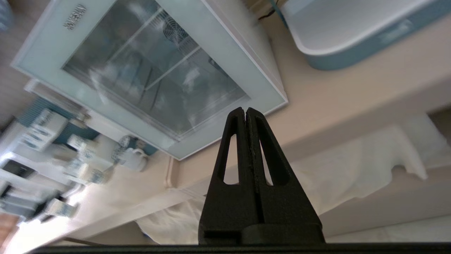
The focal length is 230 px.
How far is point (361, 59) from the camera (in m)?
0.49
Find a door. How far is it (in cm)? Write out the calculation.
Pixel: (225, 67)
Edges: (39, 80), (281, 80)
Span in the image = 281 - 39 = 242 px
Real span ≈ 53.5 cm
Distance = focal length * real span / span in the image = 230 * 53.5 / 242 = 50.8 cm
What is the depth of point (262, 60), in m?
0.51
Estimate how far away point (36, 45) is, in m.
0.43
